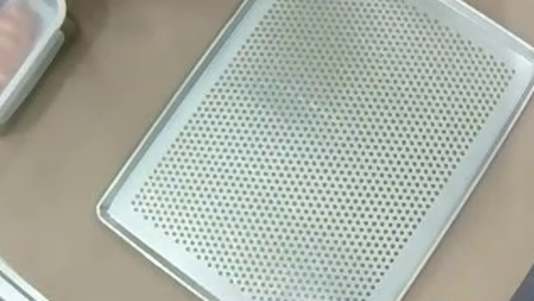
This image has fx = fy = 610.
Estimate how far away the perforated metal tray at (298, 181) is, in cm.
63.5
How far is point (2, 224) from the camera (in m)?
0.652
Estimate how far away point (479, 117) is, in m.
0.603
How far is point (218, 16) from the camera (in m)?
0.659
